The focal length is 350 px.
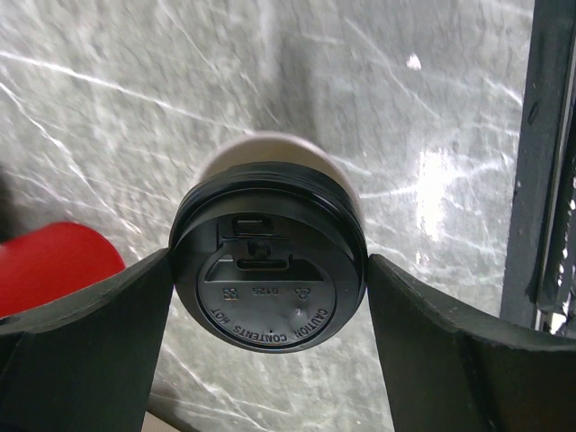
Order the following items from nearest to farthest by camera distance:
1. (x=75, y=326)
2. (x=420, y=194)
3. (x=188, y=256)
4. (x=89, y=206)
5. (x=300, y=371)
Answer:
(x=75, y=326)
(x=188, y=256)
(x=420, y=194)
(x=89, y=206)
(x=300, y=371)

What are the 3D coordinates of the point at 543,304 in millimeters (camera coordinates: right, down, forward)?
(209, 70, 283)

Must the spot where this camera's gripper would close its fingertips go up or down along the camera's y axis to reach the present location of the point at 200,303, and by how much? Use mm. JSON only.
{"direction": "down", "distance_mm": 18}

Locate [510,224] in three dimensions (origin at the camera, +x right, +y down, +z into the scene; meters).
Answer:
(0.170, 0.005, 0.265)

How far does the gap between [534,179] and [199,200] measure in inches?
9.68

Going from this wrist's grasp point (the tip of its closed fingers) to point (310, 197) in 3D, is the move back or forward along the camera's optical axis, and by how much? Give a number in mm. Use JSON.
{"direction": "back", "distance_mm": 18}

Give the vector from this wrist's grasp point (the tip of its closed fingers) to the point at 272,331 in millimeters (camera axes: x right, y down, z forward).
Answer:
(0, 32, 4)

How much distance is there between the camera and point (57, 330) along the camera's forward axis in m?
0.071

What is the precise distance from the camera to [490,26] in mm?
226

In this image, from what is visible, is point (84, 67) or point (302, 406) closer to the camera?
point (84, 67)

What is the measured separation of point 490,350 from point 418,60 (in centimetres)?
22.7

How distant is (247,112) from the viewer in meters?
0.263

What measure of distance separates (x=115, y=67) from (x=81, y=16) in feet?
0.136

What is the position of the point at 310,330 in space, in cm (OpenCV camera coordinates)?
(1.0, 4.8, 15.2)

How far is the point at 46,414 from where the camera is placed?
7.1 centimetres

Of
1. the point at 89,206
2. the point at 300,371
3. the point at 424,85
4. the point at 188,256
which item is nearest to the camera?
the point at 188,256

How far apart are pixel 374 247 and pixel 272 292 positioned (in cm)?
16.0

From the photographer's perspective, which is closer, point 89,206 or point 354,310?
point 354,310

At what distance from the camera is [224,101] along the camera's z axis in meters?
0.263

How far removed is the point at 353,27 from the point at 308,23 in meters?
0.031

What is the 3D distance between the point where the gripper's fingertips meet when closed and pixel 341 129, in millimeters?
145

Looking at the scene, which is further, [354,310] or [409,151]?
[409,151]

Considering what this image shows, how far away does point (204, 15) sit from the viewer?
0.246 meters

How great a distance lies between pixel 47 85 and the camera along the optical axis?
277mm

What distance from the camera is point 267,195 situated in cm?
12.8

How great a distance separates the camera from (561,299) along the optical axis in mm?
276

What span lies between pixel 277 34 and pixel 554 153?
8.38 inches
